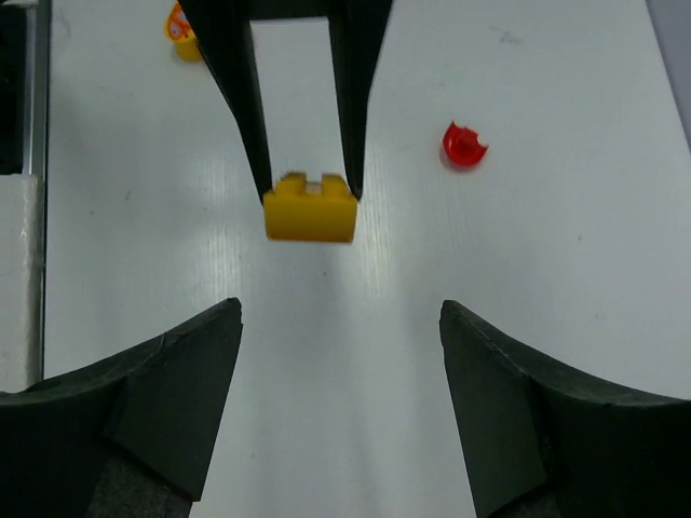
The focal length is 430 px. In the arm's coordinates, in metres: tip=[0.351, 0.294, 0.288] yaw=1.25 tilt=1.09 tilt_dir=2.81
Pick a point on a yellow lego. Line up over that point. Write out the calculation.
Yellow lego: pixel (303, 210)
Where the gripper would land: (342, 334)
Error right in the picture ≈ -0.012 m
Error up in the picture ≈ 0.033 m
Picture right, in the arm's axes = (cos(yaw), sin(yaw)) = (cos(1.25), sin(1.25)) = (0.315, 0.949)
Picture up, in the arm's axes = (-sin(yaw), cos(yaw)) = (-0.949, 0.315)
Move = error right × picture right + error up × picture up = -0.012 × (0.315, 0.949) + 0.033 × (-0.949, 0.315) = (-0.035, -0.001) m
Target = tip + move = (0.351, 0.294) + (-0.035, -0.001) = (0.316, 0.293) m
Distance to move = √((-0.035)² + (-0.001)²) = 0.035 m
Lined up already (within 0.02 m)? 0.035 ≥ 0.02, so no
